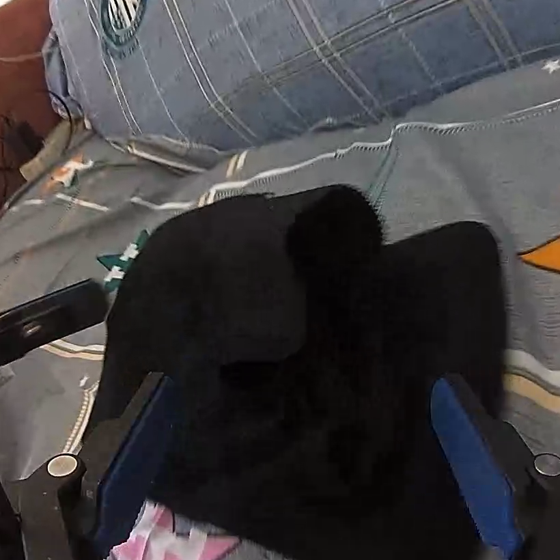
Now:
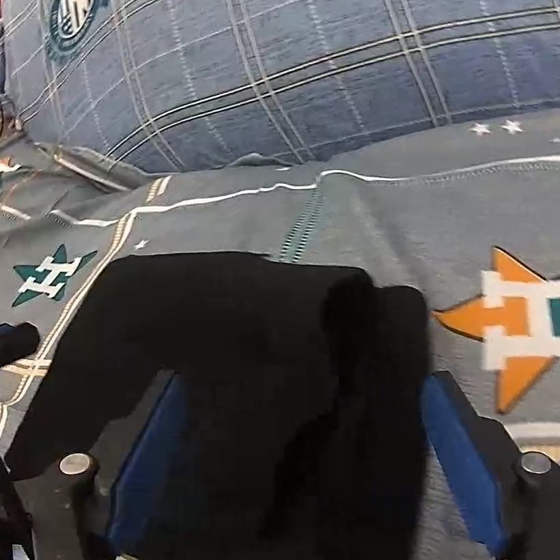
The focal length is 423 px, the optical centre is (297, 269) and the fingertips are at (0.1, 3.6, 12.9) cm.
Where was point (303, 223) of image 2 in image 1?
[380, 178]
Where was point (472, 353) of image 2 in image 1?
out of view
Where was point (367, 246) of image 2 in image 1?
[444, 193]
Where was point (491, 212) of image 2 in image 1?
out of view
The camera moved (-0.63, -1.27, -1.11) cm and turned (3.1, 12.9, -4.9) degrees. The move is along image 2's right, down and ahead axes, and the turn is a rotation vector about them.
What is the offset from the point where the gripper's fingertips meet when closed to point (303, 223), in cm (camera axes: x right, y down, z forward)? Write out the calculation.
Match in image 1: (380, 178)
Lens distortion: too large to triangulate
Depth: about 31.2 cm
Right of the camera = (x - centre x) * depth / focal length = (303 - 297) * 31.2 / 423 = 0.4 cm
Down from the camera = (y - centre y) * depth / focal length = (223 - 269) * 31.2 / 423 = -3.4 cm
Offset = (right, down, depth) - fingertips = (0.4, -3.4, 31.2) - (0.1, 3.6, 12.9) = (0.3, -7.0, 18.3) cm
If I closed now, would that point be between the fingertips? no
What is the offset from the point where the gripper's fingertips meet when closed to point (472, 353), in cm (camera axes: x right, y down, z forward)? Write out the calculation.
Match in image 1: out of view, so can't triangulate
Depth: about 18.1 cm
Right of the camera: about 8.1 cm
Down from the camera: about 3.9 cm
Offset = (right, down, depth) - fingertips = (8.1, 3.9, 18.1) - (0.1, 3.6, 12.9) = (8.0, 0.3, 5.2) cm
If I closed now, would that point be between the fingertips? no
